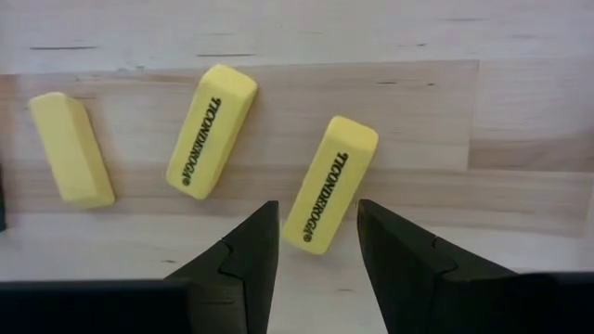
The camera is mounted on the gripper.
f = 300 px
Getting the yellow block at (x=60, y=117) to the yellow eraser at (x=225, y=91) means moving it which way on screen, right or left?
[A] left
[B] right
B

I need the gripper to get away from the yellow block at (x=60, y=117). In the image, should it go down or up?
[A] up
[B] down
B

